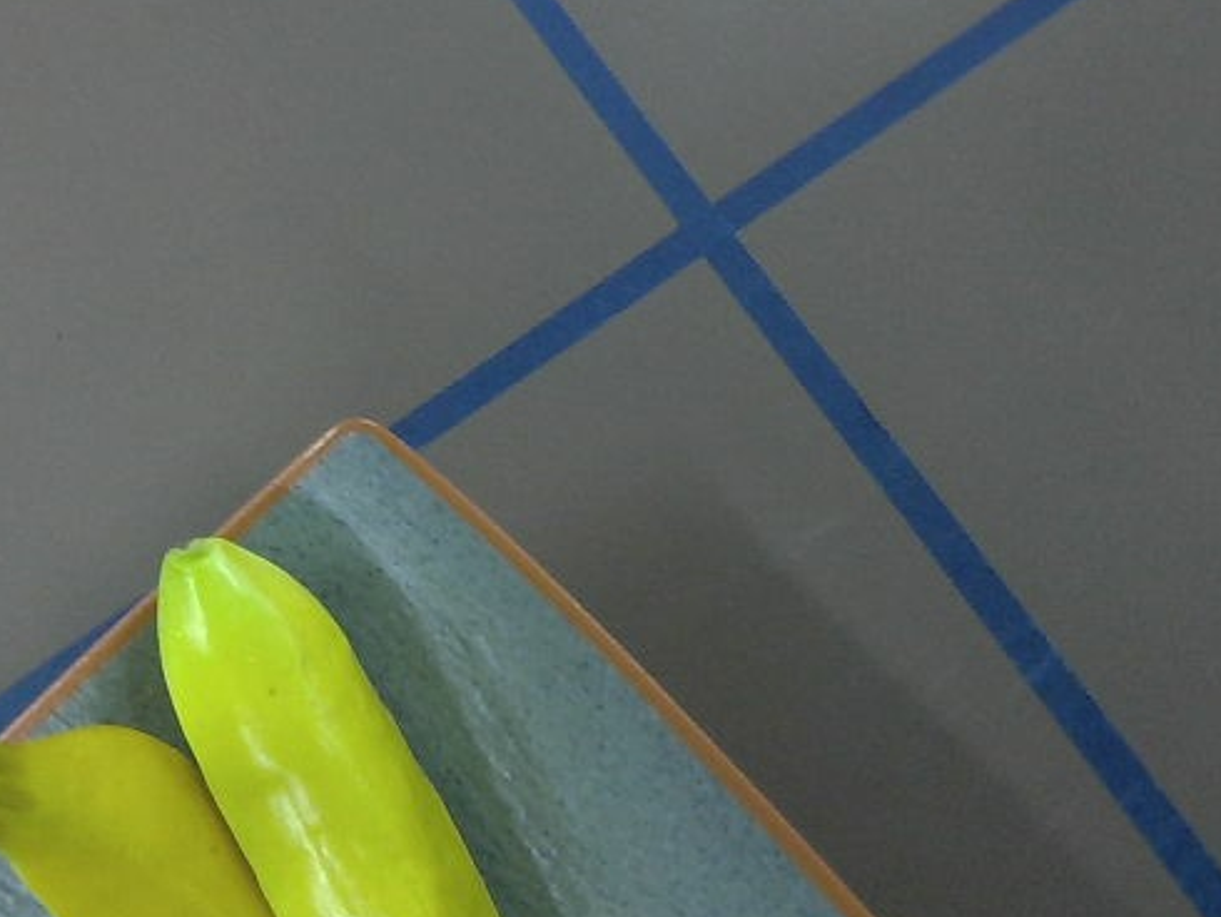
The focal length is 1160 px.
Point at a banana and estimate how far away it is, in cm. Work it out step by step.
Position in the image: (347, 838)
Edges: (251, 861), (425, 775)
Span in pixels = √((425 - 251)² + (861 - 775)²) = 194 px
Physical span ≈ 3.6 cm
Depth = focal length · physical span / span in pixels = 1160 · 3.6 / 194 = 21.5 cm
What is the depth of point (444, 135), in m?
0.328
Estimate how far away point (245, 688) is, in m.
0.222
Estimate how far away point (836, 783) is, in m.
0.283
